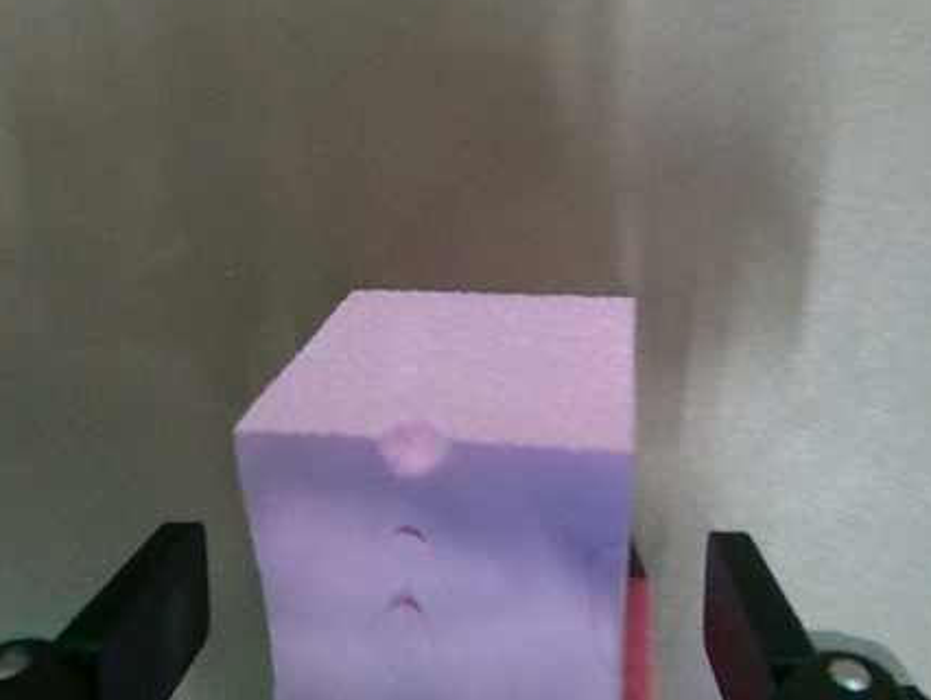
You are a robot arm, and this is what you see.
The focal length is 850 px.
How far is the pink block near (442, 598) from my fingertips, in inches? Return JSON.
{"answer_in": 1.5}
